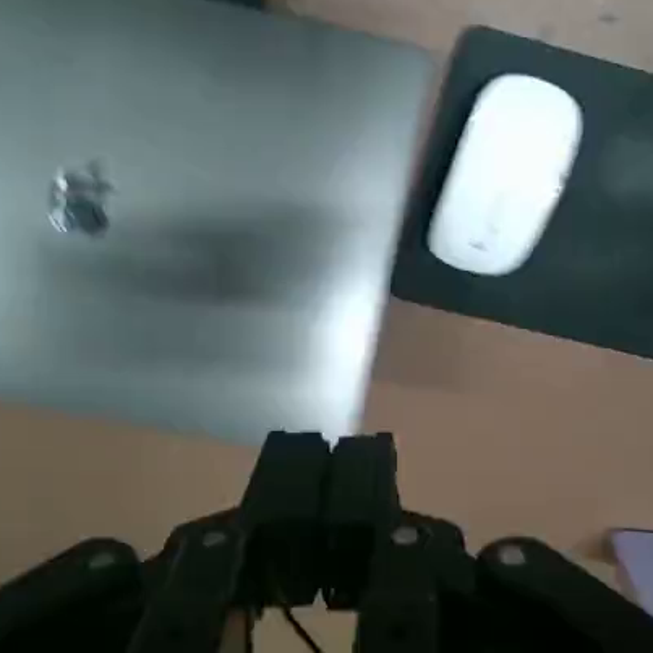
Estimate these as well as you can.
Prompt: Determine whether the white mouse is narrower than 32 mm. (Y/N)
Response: N

